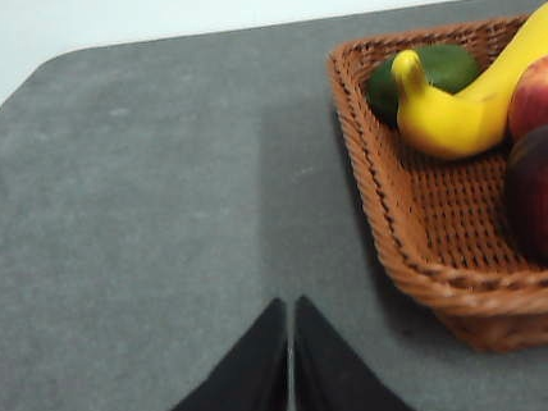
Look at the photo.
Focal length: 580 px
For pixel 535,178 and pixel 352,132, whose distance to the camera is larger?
pixel 352,132

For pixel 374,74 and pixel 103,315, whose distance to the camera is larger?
pixel 374,74

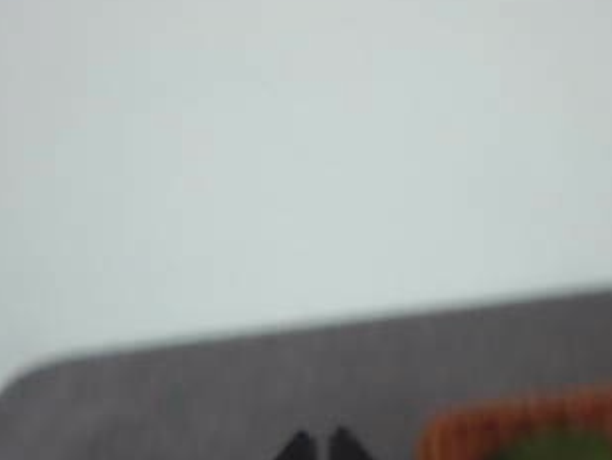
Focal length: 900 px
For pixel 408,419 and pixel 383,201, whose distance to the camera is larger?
pixel 383,201

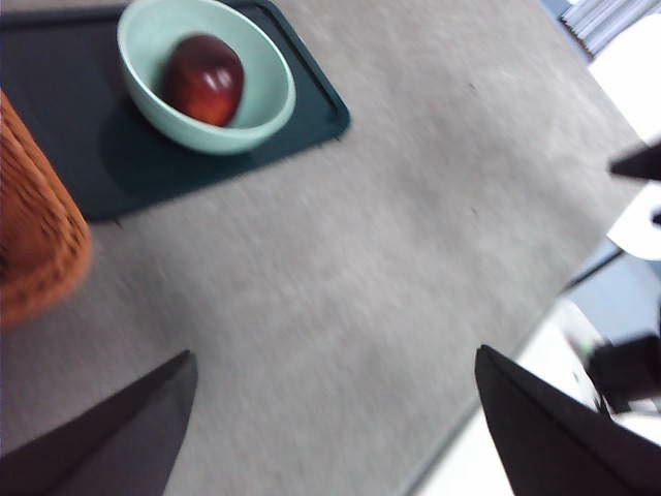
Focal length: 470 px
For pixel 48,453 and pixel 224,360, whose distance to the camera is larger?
pixel 224,360

